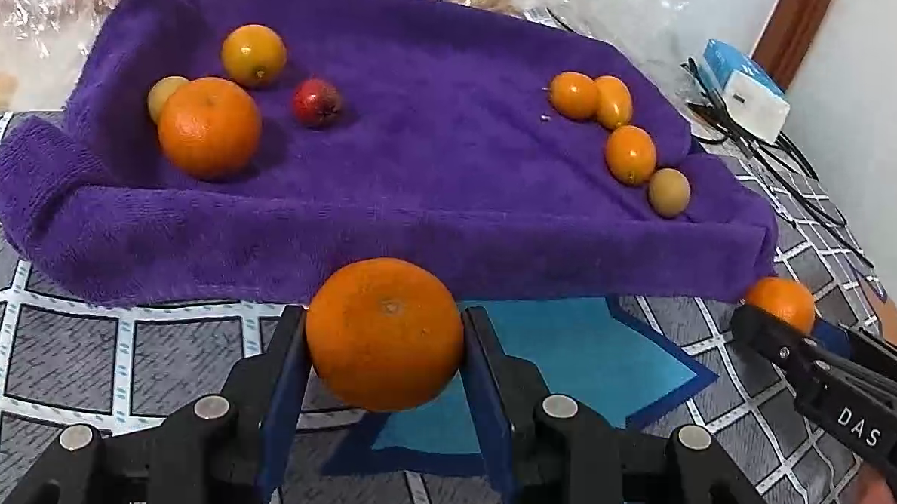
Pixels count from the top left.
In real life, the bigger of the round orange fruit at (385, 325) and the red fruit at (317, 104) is the round orange fruit.
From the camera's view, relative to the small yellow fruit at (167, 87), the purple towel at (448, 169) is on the right.
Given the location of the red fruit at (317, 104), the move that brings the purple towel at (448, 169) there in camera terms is 59 mm to the left, 29 mm up and 10 mm back.
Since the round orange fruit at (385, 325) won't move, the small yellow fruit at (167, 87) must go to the right in the image to meet it.
